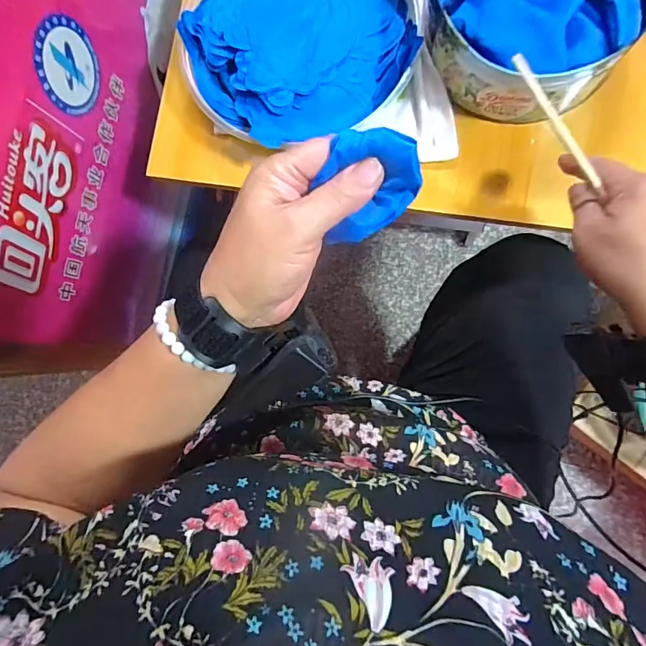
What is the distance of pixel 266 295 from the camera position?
0.773 ft

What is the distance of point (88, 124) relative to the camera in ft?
1.57

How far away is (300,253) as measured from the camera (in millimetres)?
226

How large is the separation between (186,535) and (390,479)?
4.25 inches

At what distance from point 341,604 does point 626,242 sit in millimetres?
286

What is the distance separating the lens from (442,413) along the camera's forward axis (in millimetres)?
407

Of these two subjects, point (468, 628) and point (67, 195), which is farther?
point (67, 195)

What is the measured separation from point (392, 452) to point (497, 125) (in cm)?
32.8

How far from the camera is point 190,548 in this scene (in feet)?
0.63

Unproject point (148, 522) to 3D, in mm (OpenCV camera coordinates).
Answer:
(-84, 96, 206)

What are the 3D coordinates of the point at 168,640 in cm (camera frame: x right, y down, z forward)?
(-5.7, 11.6, 15.7)

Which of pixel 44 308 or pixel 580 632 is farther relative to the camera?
pixel 44 308

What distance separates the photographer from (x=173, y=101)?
462 mm

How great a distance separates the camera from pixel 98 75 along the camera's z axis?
1.574 ft

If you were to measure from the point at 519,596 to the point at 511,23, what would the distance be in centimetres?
40.4

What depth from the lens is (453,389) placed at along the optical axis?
48.5cm

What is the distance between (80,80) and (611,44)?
0.51m

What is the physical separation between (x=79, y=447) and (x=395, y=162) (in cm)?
26.1

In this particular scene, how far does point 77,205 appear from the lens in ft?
1.60

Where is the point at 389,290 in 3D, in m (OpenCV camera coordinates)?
(0.138, -0.069, 0.908)

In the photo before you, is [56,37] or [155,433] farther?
[56,37]

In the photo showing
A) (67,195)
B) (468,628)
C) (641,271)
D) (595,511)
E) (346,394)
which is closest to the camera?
(468,628)

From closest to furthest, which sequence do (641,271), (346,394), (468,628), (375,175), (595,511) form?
(468,628) → (375,175) → (641,271) → (346,394) → (595,511)
